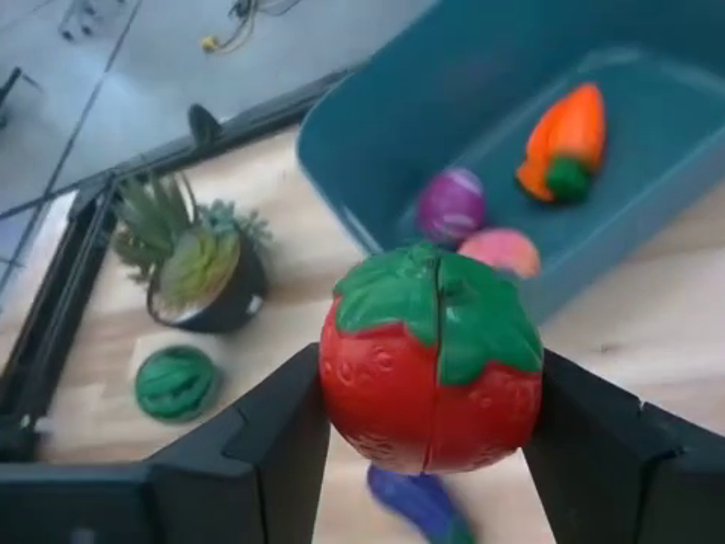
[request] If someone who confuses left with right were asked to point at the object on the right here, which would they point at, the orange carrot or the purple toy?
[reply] the purple toy
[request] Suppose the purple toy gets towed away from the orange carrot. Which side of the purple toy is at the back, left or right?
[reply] right
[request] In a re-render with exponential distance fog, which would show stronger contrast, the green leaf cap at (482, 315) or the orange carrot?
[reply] the green leaf cap
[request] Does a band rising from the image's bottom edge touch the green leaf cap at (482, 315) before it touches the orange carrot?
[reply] yes
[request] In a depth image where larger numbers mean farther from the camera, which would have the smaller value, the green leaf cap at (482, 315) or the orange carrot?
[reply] the green leaf cap
